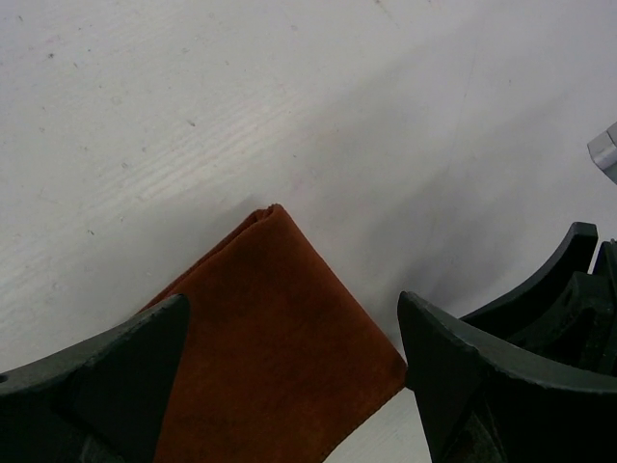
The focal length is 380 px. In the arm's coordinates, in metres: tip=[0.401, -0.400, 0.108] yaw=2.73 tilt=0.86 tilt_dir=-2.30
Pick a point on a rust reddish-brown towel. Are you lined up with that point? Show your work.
Rust reddish-brown towel: at (287, 366)
Spot straight below the gripper: (255, 272)
Offset right in the image ≈ 0.021 m
Offset up in the image ≈ -0.061 m
Image right, in the arm's axes = (cos(yaw), sin(yaw)) = (cos(2.73), sin(2.73)) = (-0.916, 0.400)
Image up, in the arm's axes = (-sin(yaw), cos(yaw)) = (-0.400, -0.916)
Move = offset right × image right + offset up × image up = 0.021 × (-0.916, 0.400) + (-0.061) × (-0.400, -0.916) = (0.005, 0.064) m
Goal = tip + move = (0.401, -0.400) + (0.005, 0.064) = (0.406, -0.336) m
Length of the move = √(0.005² + 0.064²) = 0.064 m
Lined up (within 0.02 m)? 0.064 ≥ 0.02, so no
